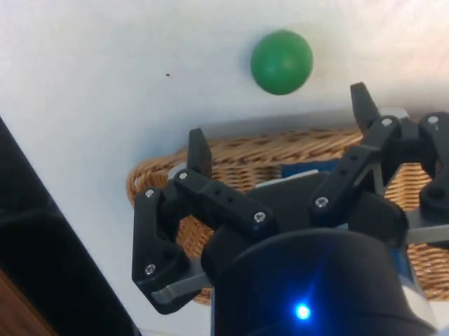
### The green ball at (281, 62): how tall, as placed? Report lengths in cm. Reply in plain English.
The green ball at (281, 62) stands 3.6 cm high.

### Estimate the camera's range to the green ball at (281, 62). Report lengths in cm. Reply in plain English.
From the viewpoint of this photo, the green ball at (281, 62) is 28.7 cm away.

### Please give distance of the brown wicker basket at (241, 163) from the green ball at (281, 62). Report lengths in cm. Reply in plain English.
In the real scene, the brown wicker basket at (241, 163) and the green ball at (281, 62) are separated by 7.8 cm, point to point.

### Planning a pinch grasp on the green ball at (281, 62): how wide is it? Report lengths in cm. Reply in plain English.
Side to side, the width of the green ball at (281, 62) is about 4.3 cm.

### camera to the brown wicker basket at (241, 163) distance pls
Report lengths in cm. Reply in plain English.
The distance between the lens and the brown wicker basket at (241, 163) is 31.8 cm.

